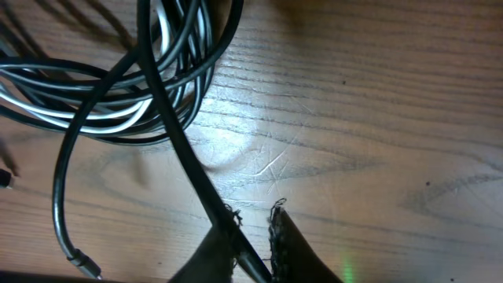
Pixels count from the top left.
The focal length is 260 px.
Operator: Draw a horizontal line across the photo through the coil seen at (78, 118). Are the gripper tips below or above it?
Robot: below
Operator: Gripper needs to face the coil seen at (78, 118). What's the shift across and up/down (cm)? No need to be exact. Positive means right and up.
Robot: (-9, 3)
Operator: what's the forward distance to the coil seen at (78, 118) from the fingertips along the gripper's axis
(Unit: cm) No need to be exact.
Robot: 5
